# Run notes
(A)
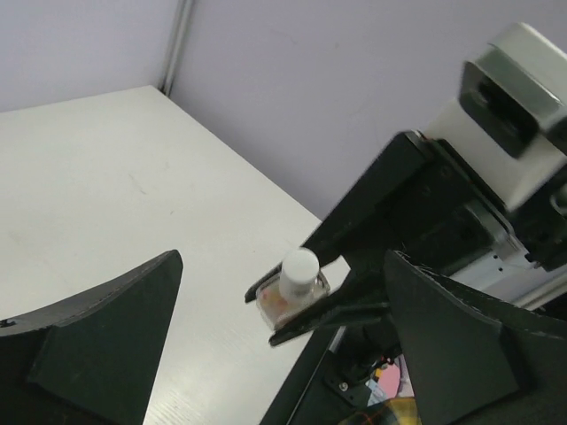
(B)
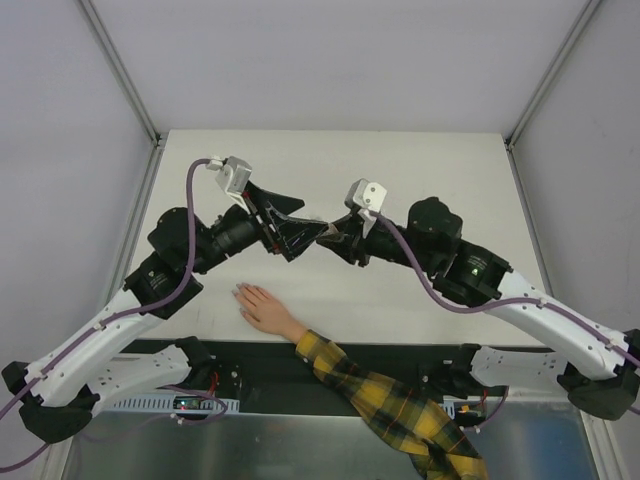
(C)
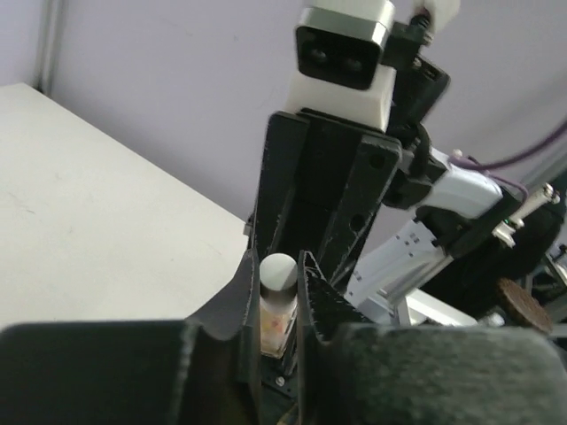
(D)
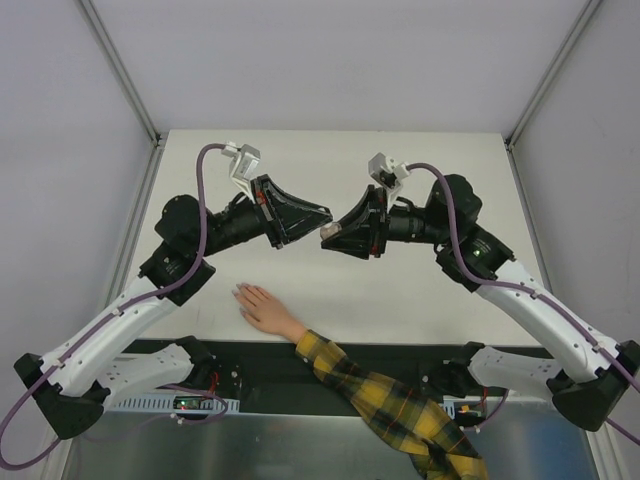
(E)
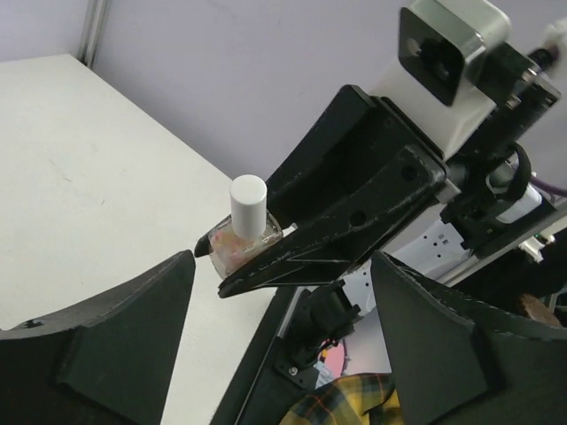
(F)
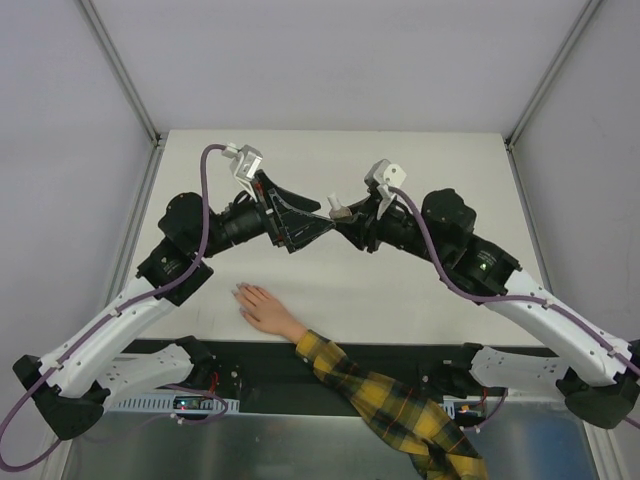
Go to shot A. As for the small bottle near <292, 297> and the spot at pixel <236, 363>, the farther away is the spot at pixel <236, 363>.
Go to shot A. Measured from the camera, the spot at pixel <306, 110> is 80.2 cm away.
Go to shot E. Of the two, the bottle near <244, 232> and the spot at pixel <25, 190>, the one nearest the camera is the bottle near <244, 232>.
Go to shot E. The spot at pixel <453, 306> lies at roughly 8.6 cm from the camera.
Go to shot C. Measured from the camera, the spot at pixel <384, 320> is 84.6 cm away.
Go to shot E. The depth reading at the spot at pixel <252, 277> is 17.8 cm.
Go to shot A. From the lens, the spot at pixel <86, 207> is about 58.5 cm away.
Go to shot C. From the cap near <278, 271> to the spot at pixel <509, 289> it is 190.5 cm.
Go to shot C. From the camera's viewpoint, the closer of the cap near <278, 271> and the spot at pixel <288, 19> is the cap near <278, 271>.
